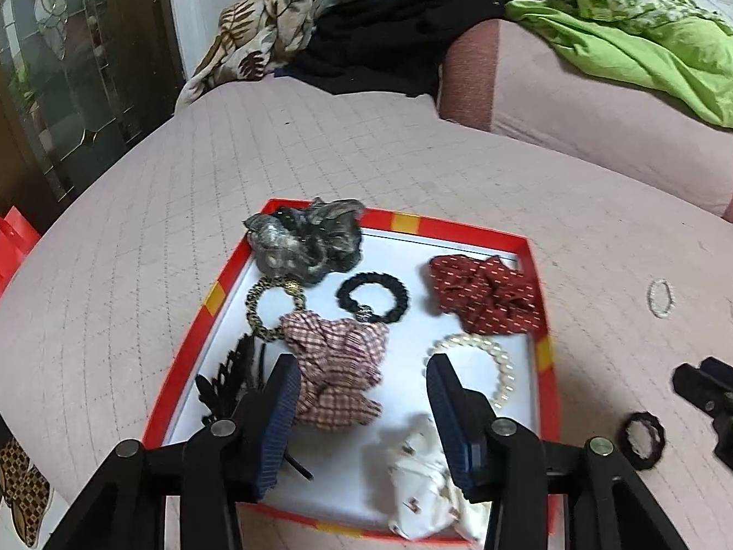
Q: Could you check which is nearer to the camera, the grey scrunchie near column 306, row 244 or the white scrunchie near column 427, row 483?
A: The white scrunchie.
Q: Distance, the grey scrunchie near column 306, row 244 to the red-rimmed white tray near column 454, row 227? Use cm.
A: 14.2 centimetres.
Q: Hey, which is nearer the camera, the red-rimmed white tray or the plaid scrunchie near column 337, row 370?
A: The plaid scrunchie.
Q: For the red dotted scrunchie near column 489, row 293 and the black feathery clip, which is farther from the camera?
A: The red dotted scrunchie.
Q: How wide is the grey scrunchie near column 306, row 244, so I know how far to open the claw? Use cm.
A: 9.1 centimetres.
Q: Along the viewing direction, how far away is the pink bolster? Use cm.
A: 47.0 centimetres.
